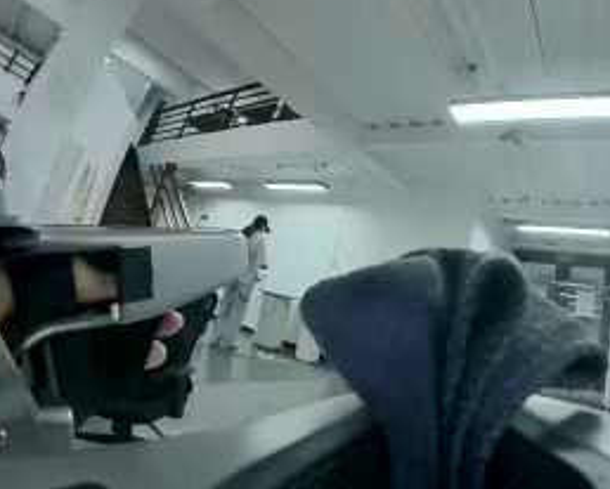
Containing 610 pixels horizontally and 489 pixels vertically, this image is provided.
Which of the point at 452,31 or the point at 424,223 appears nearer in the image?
the point at 452,31

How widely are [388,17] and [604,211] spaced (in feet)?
12.23

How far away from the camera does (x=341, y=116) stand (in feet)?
11.28

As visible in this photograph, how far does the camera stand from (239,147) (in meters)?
5.14

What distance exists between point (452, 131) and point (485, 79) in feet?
2.43

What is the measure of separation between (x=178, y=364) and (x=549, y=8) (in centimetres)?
279.6

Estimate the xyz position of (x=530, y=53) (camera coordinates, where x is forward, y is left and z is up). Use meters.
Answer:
(1.772, -1.380, 1.271)

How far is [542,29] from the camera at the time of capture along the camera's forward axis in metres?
1.55

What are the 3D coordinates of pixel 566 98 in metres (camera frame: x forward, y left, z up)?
(1.529, -1.430, 0.853)

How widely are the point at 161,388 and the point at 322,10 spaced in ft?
8.04

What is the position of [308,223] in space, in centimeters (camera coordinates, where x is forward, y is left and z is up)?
(562.3, -4.6, 32.7)

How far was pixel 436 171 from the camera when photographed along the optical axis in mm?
4121

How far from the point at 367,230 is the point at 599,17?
3.81 m

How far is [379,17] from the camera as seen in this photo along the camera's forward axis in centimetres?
206.6

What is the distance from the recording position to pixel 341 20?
223.2 cm

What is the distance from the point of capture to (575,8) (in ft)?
4.29

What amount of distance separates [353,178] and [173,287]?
526.8 cm

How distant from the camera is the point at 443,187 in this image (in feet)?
13.91

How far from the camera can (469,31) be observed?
6.088 feet

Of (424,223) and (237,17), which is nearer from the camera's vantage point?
(237,17)
